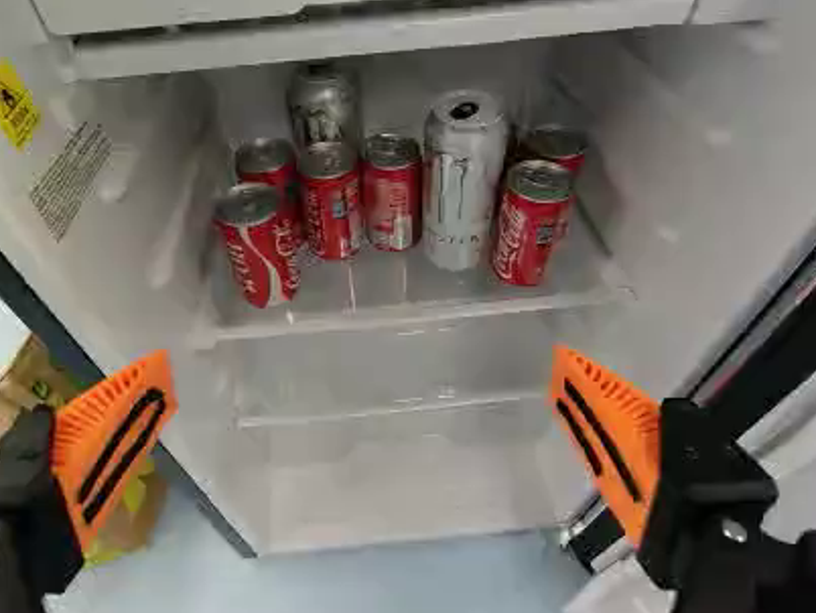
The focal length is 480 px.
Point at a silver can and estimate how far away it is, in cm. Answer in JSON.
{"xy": [465, 149], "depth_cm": 36.0}
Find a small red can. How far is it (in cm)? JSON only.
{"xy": [536, 193], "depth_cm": 37.5}
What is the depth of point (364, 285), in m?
0.45
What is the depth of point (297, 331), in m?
0.42
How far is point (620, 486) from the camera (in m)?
0.13
